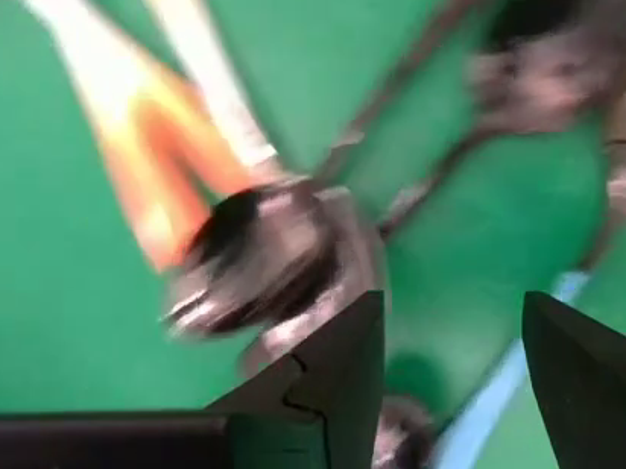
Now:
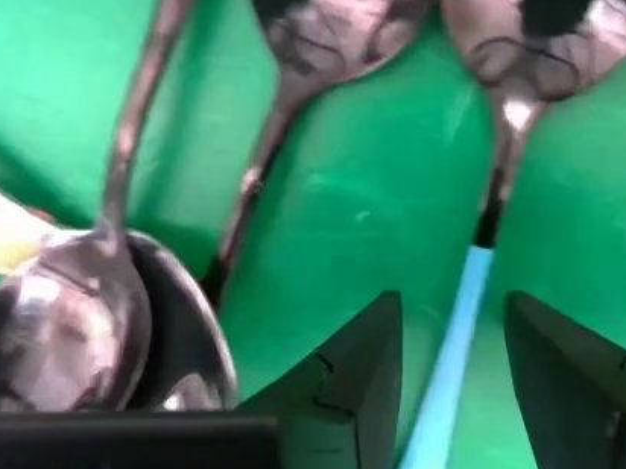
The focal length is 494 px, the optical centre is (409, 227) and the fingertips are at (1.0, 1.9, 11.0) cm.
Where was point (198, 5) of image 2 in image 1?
[435, 56]
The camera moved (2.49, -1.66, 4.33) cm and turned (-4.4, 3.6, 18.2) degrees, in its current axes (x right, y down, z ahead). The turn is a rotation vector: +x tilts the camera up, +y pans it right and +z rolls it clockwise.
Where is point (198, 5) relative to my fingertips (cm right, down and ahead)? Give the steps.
In image 1: (435, 56)
Lens distortion: small
Corrected for the turn = (435, 56) rotated by (4.4, -3.6, -18.2) degrees = (342, 18)
Parallax in x = 342 − 198 = 144 px
Pixels from centre = 342 − 409 = -67 px
Depth = (focal length × move right − pixels from centre × move ahead) ÷ parallax = (494 × 2.49 − (-67) × 4.33) ÷ 144 = (1230.06 − (-290.11)) ÷ 144 = 1520.17 ÷ 144 = 10.6 cm
Right of the camera = (x − centre x) × depth ÷ focal length = (198 − 409) × 10.6 ÷ 494 = -4.5 cm
Down from the camera = (y − centre y) × depth ÷ focal length = (5 − 227) × 10.6 ÷ 494 = -4.8 cm
Offset = (right, down, depth) − fingertips = (-4.5, -4.8, 10.6) − (1.0, 1.9, 11.0) = (-5.5, -6.7, -0.4) cm
Is that point where the fingertips would close? no
